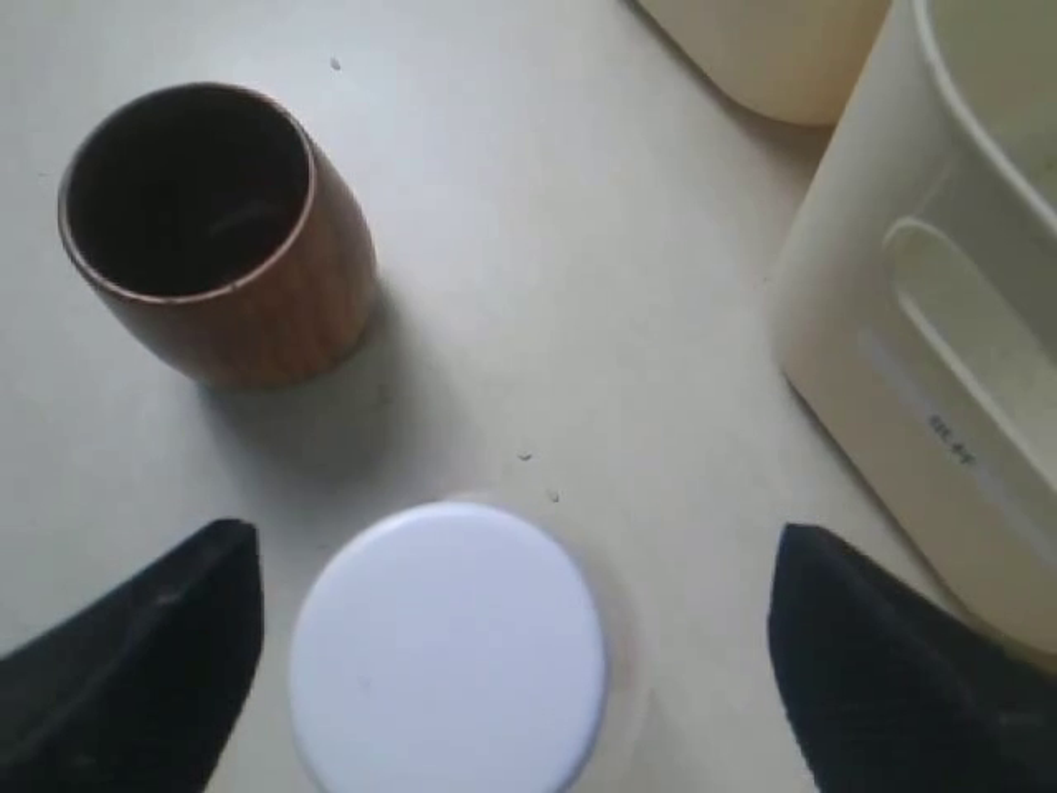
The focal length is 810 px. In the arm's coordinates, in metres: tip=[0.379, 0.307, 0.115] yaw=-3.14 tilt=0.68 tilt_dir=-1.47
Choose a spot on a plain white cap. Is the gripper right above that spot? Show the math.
Plain white cap: at (446, 648)
Spot straight below the gripper: (522, 578)
Error right in the image ~ -0.007 m
Error up in the image ~ -0.010 m
Image right, in the arm's axes = (cos(yaw), sin(yaw)) = (cos(-3.14), sin(-3.14)) = (-1.000, -0.002)
Image up, in the arm's axes = (-sin(yaw), cos(yaw)) = (0.002, -1.000)
Move = error right * image right + error up * image up = -0.007 * (-1.000, -0.002) + (-0.010) * (0.002, -1.000) = (0.007, 0.010) m
New position = tip + move = (0.379, 0.307) + (0.007, 0.010) = (0.386, 0.317) m
Length of the move = sqrt(0.007**2 + 0.010**2) = 0.012 m
Lined up (within 0.02 m)? 0.012 < 0.02, so yes
